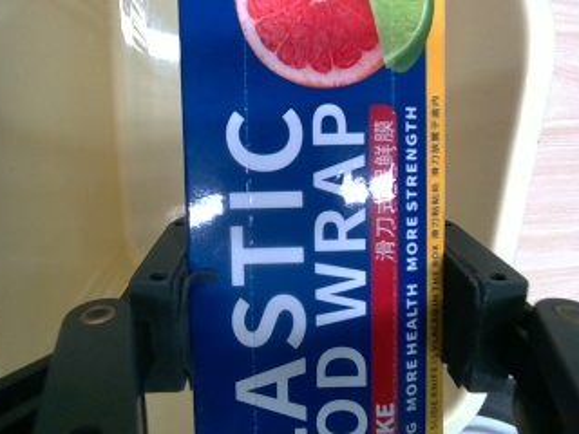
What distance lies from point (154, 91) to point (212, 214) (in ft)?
0.61

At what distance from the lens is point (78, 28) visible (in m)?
0.18

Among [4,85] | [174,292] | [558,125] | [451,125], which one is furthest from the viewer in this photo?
[558,125]

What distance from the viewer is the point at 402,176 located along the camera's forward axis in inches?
3.19

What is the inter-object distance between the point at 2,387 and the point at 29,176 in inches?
3.69

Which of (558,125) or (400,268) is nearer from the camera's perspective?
(400,268)

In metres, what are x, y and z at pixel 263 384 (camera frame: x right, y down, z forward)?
(-0.006, 0.035, 0.082)

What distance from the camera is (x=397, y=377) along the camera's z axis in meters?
0.09

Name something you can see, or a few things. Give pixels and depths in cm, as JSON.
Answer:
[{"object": "plastic wrap box", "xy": [312, 235], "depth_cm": 8.0}]

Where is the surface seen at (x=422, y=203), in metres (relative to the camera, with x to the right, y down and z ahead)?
(0.027, -0.003, 0.082)

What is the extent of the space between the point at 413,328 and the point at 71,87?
17.1 centimetres

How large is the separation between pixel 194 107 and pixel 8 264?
85 mm

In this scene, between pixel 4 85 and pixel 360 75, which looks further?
pixel 4 85

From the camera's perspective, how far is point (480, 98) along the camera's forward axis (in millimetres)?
133

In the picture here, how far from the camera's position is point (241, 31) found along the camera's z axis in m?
0.07

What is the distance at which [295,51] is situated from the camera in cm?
7.7

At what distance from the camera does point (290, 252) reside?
0.08 m

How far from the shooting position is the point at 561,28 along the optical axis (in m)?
0.28
